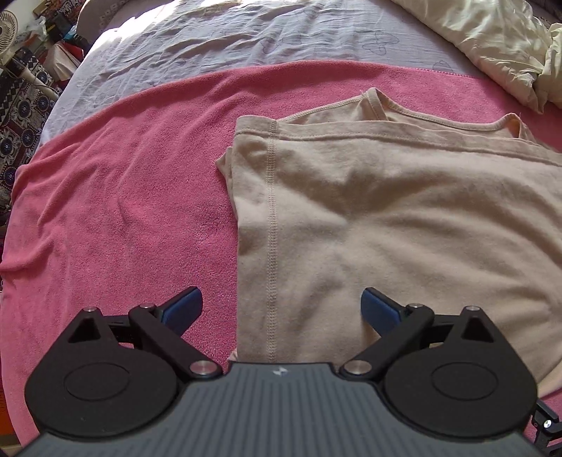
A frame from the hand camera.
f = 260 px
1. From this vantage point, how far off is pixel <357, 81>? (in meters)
Roughly 0.22 m.
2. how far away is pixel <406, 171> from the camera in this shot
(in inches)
Roughly 7 in.
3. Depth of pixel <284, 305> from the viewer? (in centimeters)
Roughly 15 cm.
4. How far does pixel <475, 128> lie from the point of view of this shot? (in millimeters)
Roughly 184 mm.
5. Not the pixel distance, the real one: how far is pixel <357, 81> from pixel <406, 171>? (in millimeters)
Roughly 115 mm.
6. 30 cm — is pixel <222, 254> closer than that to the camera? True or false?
True.
